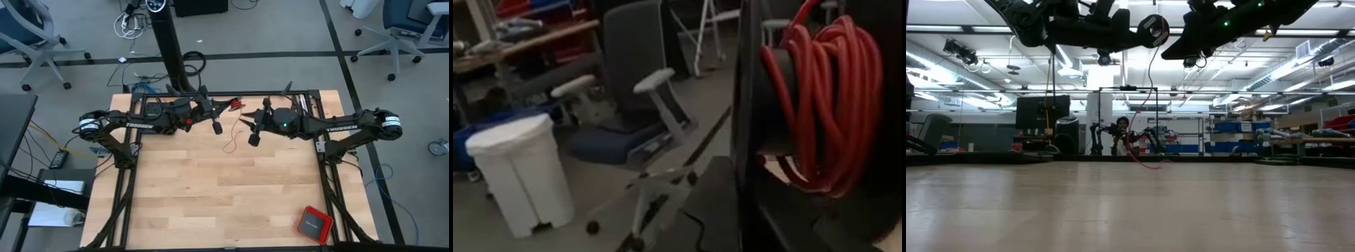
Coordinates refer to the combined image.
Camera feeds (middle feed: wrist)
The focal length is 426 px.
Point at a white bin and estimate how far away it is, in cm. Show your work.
Location: (524, 172)
Endpoints: (488, 188), (562, 165)
Size in pixels = sqrt((562 - 488)**2 + (188 - 165)**2) = 77 px
True size ~ 40.3 cm
Distance from the camera = focal length * true size / size in pixels = 426 * 40.3 / 77 = 223.0 cm
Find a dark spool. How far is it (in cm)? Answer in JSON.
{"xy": [836, 117], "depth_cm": 11.3}
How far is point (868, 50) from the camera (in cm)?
11.4
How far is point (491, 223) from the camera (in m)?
2.657
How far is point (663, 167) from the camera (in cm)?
278.6
